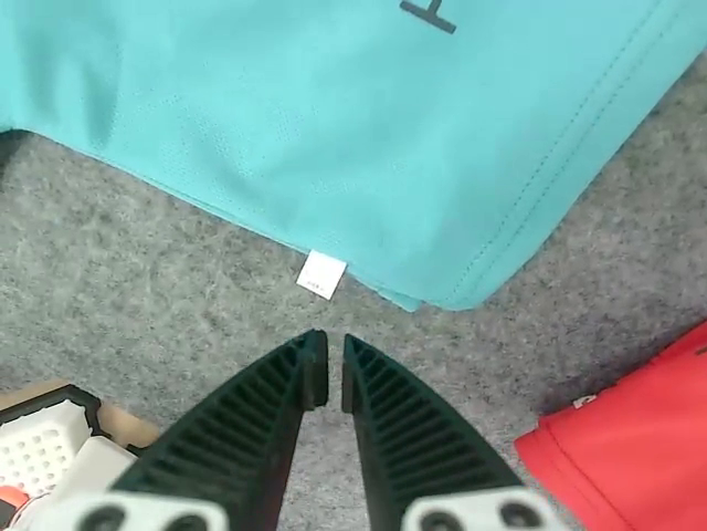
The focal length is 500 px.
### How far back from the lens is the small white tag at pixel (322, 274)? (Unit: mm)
The depth is 202 millimeters.

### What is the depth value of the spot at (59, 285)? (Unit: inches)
Roughly 8.5 inches from the viewpoint.

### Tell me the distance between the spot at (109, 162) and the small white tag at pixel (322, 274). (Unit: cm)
Around 9.0 centimeters.

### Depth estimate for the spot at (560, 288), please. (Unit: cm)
Roughly 19.9 centimeters.

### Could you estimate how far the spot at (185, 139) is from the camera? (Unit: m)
Approximately 0.180 meters.

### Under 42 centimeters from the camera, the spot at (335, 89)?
yes

